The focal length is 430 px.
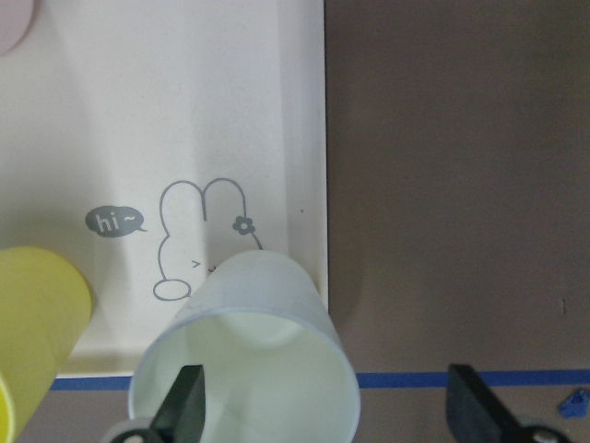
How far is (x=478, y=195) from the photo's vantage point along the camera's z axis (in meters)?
0.211

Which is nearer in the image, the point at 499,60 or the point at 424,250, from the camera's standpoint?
the point at 499,60

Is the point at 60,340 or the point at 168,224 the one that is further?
the point at 168,224

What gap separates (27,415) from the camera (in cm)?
15.3

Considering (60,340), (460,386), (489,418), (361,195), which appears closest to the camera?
(489,418)

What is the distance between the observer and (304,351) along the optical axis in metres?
0.214

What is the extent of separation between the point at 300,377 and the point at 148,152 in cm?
12.7

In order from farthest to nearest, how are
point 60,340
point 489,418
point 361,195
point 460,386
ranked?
point 361,195, point 60,340, point 460,386, point 489,418

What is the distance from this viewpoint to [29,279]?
0.590 feet

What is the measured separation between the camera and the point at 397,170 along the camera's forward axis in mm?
207

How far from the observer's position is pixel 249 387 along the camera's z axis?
0.659 ft

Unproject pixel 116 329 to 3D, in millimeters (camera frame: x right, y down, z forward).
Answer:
(-96, 56, 228)

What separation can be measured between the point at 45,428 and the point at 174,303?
0.115 metres

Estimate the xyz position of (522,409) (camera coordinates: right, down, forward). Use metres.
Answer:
(0.131, 0.108, 0.248)

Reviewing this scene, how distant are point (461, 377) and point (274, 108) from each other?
13.4cm

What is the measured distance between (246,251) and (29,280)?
0.311 feet

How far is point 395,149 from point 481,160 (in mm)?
42

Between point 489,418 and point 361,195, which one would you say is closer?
point 489,418

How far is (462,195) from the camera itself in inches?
8.30

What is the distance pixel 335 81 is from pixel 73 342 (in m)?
0.171

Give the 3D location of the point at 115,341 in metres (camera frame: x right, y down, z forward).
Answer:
(-0.098, 0.063, 0.230)

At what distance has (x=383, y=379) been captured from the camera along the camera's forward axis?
240mm

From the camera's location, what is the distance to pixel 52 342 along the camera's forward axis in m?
0.173
